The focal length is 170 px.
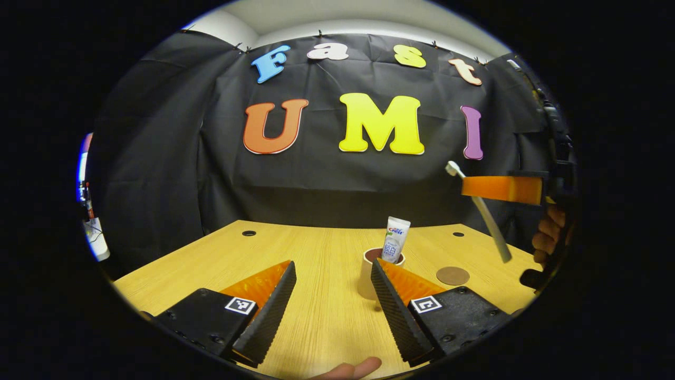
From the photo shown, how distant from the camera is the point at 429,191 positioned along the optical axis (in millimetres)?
590

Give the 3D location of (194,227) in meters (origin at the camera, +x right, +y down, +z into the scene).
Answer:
(-0.624, 0.162, 0.539)

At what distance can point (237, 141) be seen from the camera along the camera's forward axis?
1.965 feet

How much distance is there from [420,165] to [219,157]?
2.708 ft

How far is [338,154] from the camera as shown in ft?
1.973

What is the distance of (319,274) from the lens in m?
0.317

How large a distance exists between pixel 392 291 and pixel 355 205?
527 millimetres

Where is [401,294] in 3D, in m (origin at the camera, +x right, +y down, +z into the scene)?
(0.042, 0.071, 0.083)

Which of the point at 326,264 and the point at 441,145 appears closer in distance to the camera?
the point at 326,264

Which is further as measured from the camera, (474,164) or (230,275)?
(474,164)

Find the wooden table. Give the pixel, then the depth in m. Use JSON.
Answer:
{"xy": [327, 316], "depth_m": 0.192}

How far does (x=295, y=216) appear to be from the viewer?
0.630 meters

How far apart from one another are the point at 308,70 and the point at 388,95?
0.401 metres

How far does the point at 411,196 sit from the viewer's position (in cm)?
59.5

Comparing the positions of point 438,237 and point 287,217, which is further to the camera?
point 287,217

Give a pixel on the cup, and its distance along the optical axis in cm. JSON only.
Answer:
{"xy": [365, 277], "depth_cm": 24.6}

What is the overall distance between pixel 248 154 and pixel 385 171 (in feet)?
1.778

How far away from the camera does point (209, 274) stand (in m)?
0.238

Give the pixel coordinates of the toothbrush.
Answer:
(491,225)

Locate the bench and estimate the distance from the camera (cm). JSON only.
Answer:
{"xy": [211, 258], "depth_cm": 29.7}

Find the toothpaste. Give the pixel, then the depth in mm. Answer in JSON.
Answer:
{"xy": [395, 245], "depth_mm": 245}

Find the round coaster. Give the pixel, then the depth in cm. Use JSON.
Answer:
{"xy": [452, 275], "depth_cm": 26.6}

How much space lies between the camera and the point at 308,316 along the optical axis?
18.9 cm
